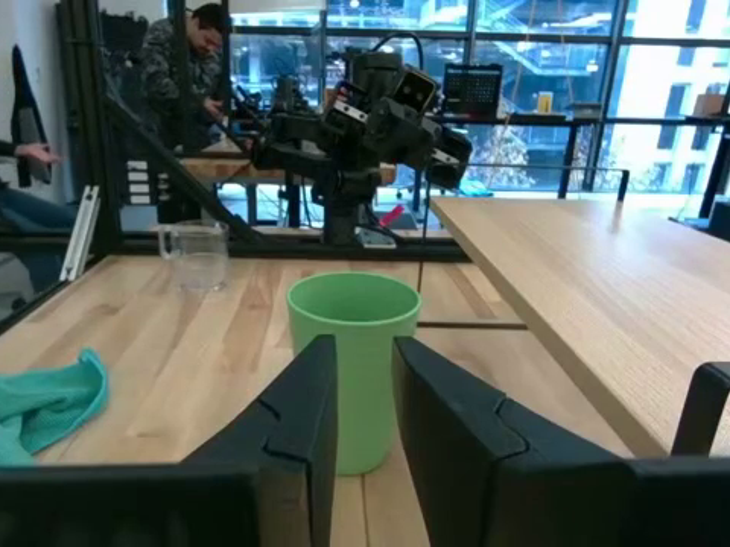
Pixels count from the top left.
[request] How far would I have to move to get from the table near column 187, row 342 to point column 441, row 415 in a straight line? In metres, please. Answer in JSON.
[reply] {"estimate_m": 0.464}
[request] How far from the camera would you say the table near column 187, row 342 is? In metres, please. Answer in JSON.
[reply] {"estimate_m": 0.498}
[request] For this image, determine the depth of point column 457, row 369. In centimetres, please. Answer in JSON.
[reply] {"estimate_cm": 9.0}
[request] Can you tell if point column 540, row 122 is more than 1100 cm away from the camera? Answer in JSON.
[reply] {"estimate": false}
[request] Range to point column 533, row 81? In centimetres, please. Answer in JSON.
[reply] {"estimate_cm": 438.2}
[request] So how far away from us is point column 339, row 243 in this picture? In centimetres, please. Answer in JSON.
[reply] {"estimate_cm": 77.2}
